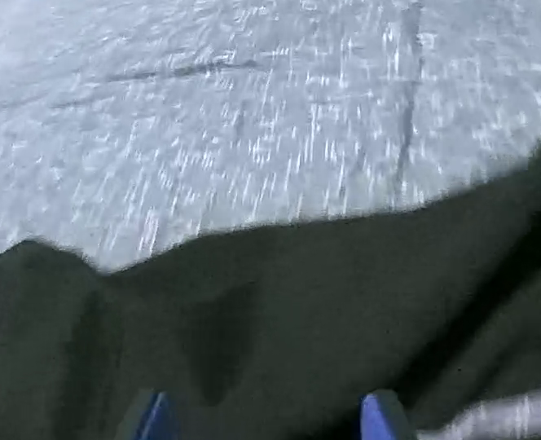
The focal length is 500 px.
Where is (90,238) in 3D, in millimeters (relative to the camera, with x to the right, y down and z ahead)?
(-124, 11, 329)

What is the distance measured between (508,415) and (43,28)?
588 millimetres

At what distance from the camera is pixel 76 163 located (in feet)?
1.215

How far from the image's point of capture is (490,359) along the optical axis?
0.619 feet

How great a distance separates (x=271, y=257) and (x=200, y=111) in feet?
0.481

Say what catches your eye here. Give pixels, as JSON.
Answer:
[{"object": "black garment", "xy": [431, 287]}]

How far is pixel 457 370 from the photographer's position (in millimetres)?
191

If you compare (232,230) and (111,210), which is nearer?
(232,230)

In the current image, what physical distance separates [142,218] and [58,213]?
0.084 m

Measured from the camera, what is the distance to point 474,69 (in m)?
0.279

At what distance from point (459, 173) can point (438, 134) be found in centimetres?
2.8

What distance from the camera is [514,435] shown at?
0.567ft

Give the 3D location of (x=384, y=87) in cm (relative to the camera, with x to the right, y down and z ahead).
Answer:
(7.0, -8.3, 29.7)

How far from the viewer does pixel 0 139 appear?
1.433ft

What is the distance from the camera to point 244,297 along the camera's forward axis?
0.234 meters

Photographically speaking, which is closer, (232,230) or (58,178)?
(232,230)

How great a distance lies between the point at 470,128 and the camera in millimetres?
261

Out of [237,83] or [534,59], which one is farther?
[237,83]
